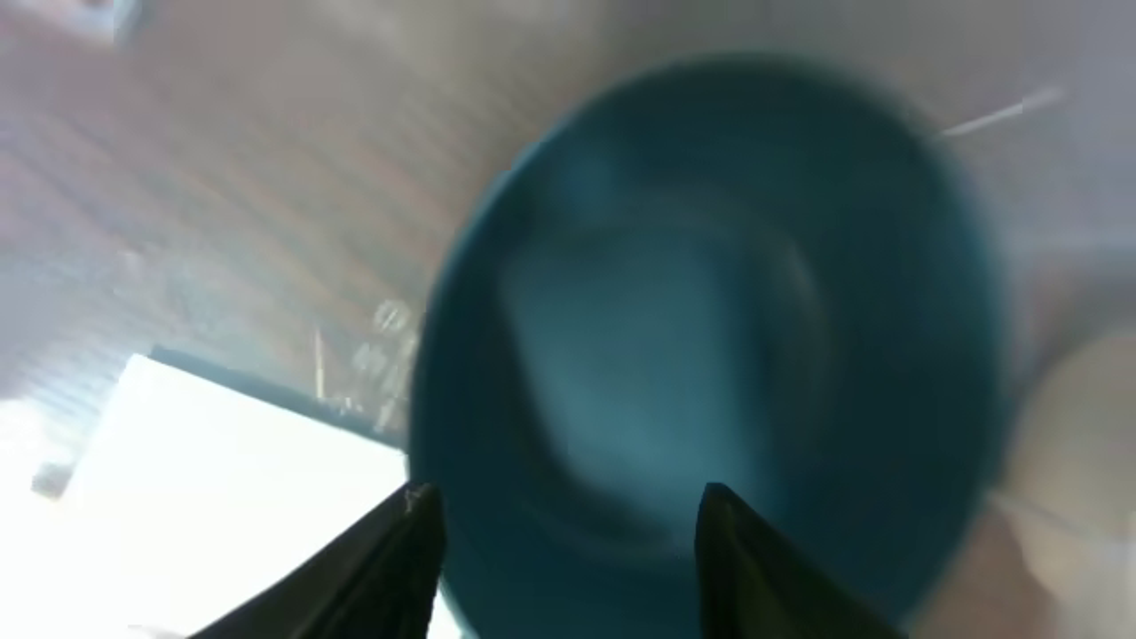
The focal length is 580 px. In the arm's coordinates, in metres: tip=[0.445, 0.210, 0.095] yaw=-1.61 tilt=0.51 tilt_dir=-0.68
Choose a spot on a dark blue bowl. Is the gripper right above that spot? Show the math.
Dark blue bowl: pixel (712, 318)
Going straight down, the gripper lands at: (475, 423)
Gap right in the image ≈ 0.080 m
Gap up in the image ≈ 0.032 m
Image right, in the arm's axes = (cos(yaw), sin(yaw)) = (cos(-1.61), sin(-1.61)) = (-0.039, -0.999)
Image up, in the arm's axes = (-sin(yaw), cos(yaw)) = (0.999, -0.039)
Move = gap right × image right + gap up × image up = 0.080 × (-0.039, -0.999) + 0.032 × (0.999, -0.039) = (0.029, -0.081) m
New position = tip + move = (0.445, 0.210) + (0.029, -0.081) = (0.474, 0.129) m
Length of the move = √(0.029² + (-0.081)²) = 0.086 m
Lined up (within 0.02 m)? 0.086 ≥ 0.02, so no
